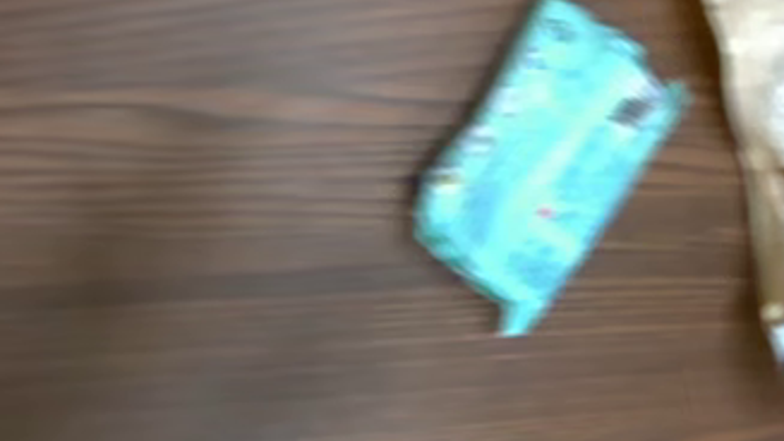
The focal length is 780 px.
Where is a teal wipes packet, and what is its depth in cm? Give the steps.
Position in the image: (531, 180)
Opposite edges: (461, 274), (623, 34)
Size in the image = sqrt((623 - 461)**2 + (274 - 34)**2) = 290 px
Actual size ~ 11.7 cm
Depth = focal length * actual size / size in the image = 780 * 11.7 / 290 = 31.5 cm
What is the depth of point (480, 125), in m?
0.294
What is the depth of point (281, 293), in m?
0.313
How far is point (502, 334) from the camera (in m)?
0.333
